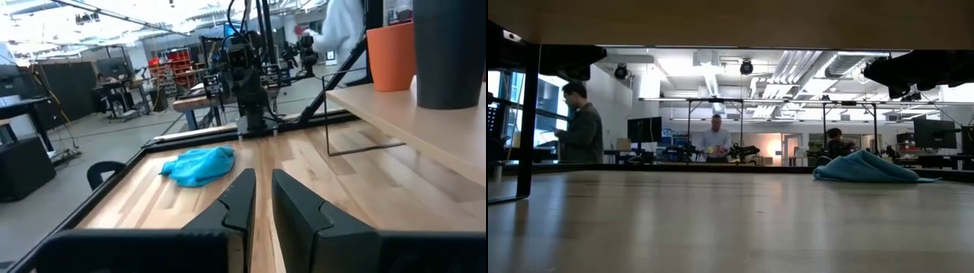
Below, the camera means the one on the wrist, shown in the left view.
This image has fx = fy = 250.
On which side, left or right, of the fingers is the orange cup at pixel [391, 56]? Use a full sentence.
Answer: Horizontally, the orange cup at pixel [391, 56] is offset from the gripper to the right.
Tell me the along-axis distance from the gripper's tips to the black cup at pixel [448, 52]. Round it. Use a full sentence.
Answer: Projected onto the approach axis, the distance from the fingertips to the black cup at pixel [448, 52] comes to 7 inches.
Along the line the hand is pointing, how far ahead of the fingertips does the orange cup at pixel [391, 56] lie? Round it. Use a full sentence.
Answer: The approach-axis offset between the TCP and the orange cup at pixel [391, 56] is 12 inches.
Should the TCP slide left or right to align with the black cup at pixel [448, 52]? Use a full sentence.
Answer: Measured against the claw, the black cup at pixel [448, 52] lies right.
